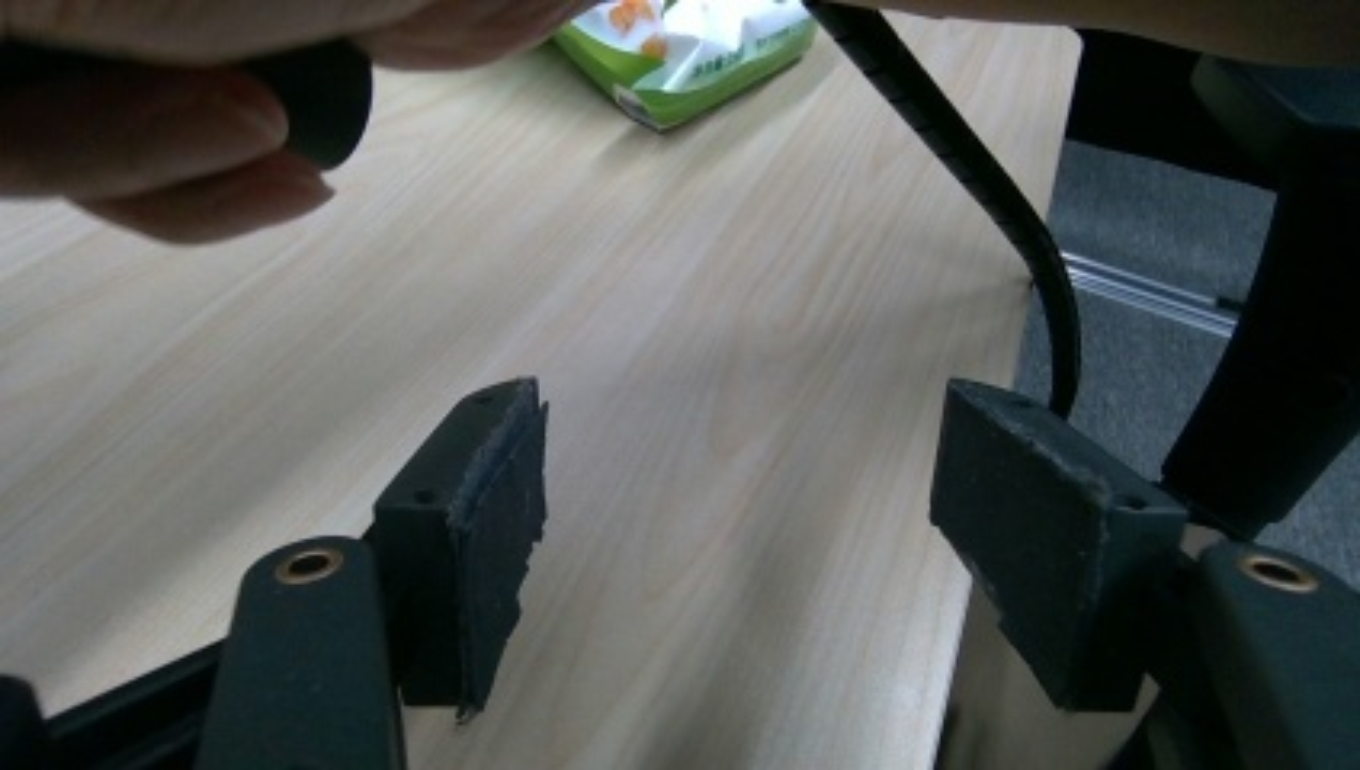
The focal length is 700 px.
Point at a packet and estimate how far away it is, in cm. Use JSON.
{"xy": [671, 56], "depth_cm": 26.3}
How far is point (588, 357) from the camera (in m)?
0.206
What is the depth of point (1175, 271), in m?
1.236
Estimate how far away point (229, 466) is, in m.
0.176
